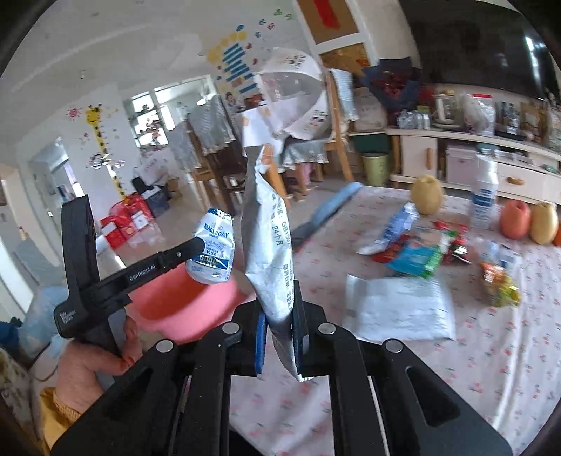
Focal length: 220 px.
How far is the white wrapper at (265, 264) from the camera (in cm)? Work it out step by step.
Actual size: about 1.9 cm
Endpoints: (245, 266), (292, 262)
Apparent size = sqrt((292 - 245)^2 + (266 - 262)^2) = 47 px
Depth = focal length * actual size / apparent size = 220 * 1.9 / 47 = 8.9 cm
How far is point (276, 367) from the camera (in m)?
0.225
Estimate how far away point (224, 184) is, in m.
1.674
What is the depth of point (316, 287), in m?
0.321
